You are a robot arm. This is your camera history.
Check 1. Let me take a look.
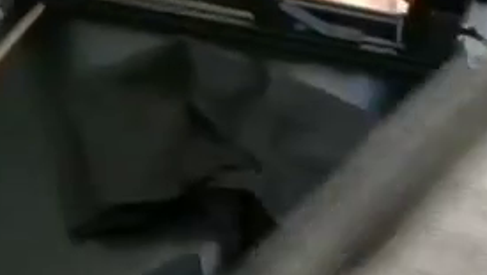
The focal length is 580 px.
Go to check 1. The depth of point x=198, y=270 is 0.102m.
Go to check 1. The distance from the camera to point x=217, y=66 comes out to 0.450m.
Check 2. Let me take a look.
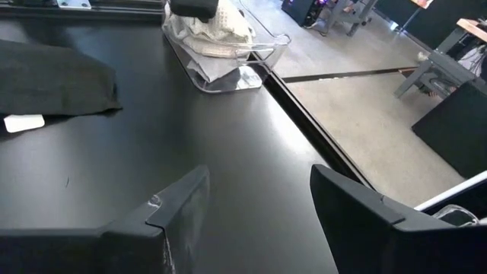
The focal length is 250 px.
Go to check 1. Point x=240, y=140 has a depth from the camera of 0.347m.
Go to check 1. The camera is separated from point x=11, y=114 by 0.456m.
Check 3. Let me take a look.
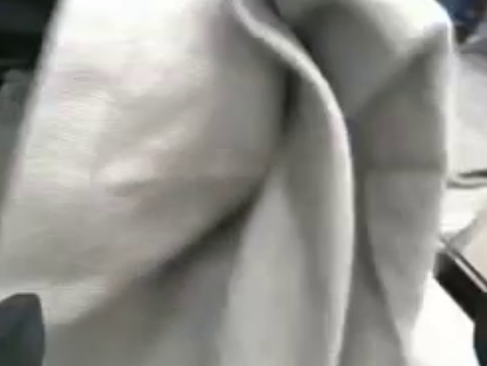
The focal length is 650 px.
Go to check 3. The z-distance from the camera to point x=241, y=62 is 0.133m.
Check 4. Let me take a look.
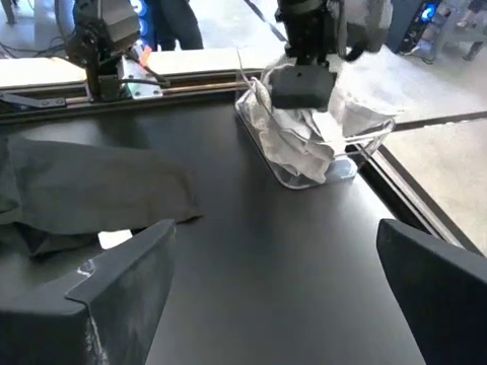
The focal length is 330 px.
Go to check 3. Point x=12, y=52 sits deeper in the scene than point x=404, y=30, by 0.021m.
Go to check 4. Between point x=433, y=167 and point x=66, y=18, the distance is 2.019m.
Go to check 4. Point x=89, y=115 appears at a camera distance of 0.525m.
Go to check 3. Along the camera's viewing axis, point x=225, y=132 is 0.135m out.
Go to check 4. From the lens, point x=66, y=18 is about 0.468m away.
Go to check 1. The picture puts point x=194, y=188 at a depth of 0.368m.
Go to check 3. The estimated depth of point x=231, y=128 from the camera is 0.136m.
